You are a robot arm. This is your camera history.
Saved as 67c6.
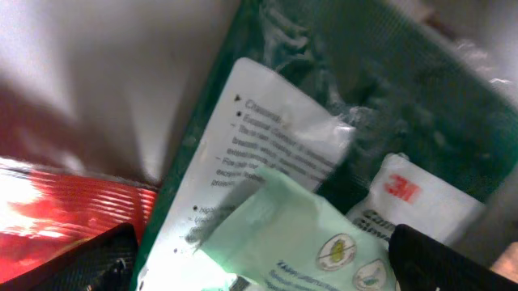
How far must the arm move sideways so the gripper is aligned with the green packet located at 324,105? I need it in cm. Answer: right 2.2
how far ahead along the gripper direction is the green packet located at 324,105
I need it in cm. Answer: 1.3
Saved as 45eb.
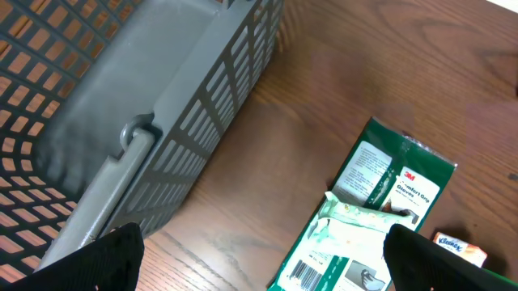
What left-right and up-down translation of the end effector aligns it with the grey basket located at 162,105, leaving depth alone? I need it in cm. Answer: left 5.2, up 3.0
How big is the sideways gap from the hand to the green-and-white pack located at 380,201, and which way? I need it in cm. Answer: right 17.1
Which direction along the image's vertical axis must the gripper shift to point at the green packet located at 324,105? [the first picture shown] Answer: up
